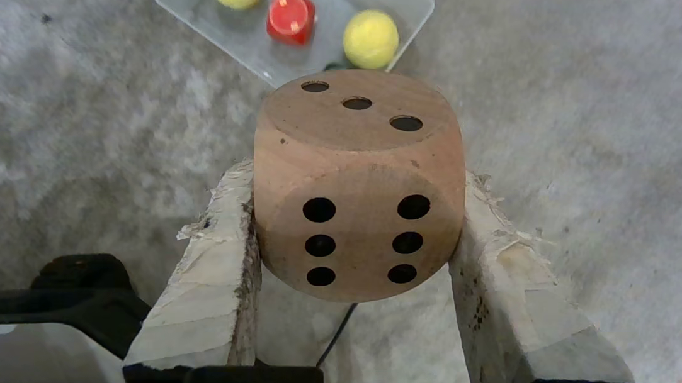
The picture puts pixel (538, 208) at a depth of 53.8 cm.
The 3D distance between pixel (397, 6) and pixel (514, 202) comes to 28.5 cm.
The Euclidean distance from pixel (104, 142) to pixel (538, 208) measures 58.2 cm.
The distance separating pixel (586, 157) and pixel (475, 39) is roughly 20.8 cm.
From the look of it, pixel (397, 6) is 48.1 cm from the camera.
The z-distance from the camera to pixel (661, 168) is 54.3 cm.
